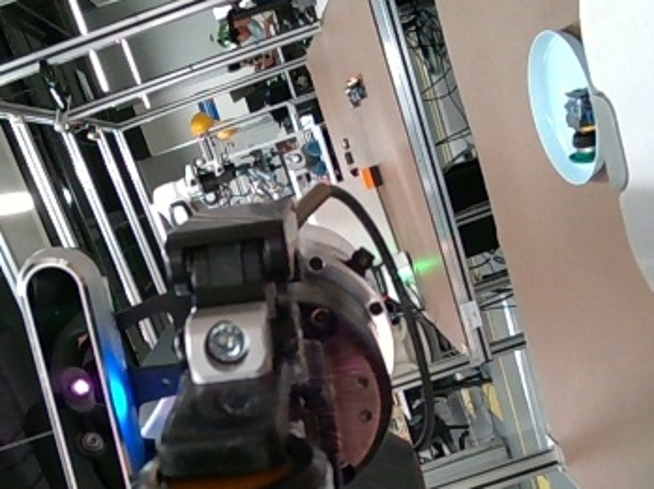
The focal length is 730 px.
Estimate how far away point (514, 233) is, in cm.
129.9
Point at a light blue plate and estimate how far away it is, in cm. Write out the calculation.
Location: (559, 68)
Edges: (550, 30), (575, 183)
Size in pixels = √((575 − 550)² + (183 − 30)²) = 155 px
Real size ≈ 18.3 cm
Distance = focal length × real size ÷ size in pixels = 730 × 18.3 ÷ 155 = 86.2 cm
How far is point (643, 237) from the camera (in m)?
0.46
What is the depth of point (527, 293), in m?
1.34
